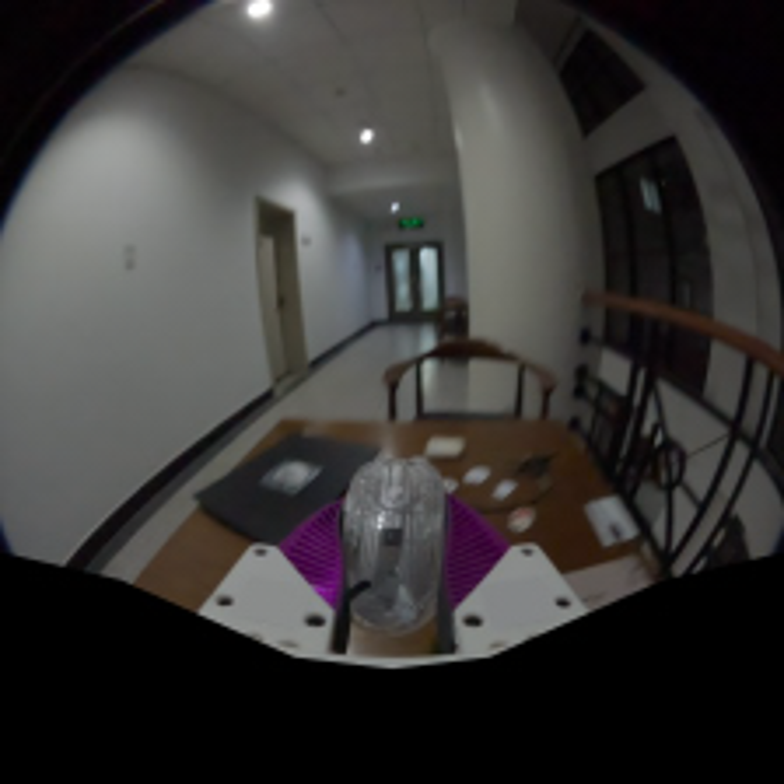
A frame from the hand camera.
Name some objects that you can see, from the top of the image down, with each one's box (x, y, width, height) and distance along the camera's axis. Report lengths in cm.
wooden chair: [385, 340, 171, 80], 132.7 cm
white card: [462, 466, 28, 20], 51.6 cm
white card: [494, 480, 24, 20], 47.2 cm
white card: [584, 497, 53, 49], 35.5 cm

